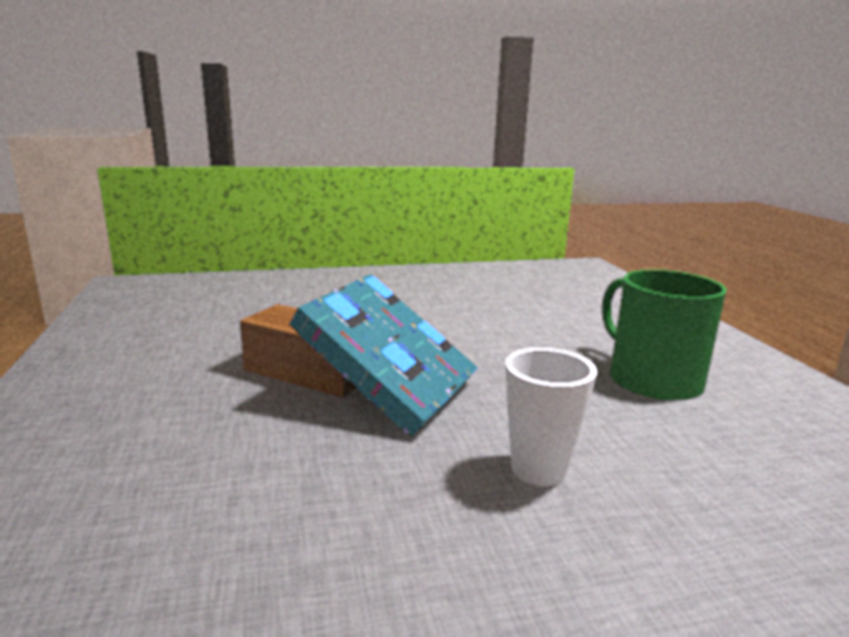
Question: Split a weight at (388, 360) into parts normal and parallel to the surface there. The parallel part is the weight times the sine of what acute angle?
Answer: 32 degrees.

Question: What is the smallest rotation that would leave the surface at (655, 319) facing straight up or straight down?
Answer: 90 degrees.

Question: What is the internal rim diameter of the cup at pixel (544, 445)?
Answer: 5.0 cm.

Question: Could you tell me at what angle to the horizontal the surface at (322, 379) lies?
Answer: 90 degrees.

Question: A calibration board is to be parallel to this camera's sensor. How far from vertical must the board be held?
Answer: 21 degrees.

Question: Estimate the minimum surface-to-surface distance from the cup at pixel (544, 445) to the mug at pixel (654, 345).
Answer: 13.0 cm.

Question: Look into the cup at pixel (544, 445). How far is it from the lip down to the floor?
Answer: 7.2 cm.

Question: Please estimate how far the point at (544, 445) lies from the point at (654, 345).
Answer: 17.9 cm.

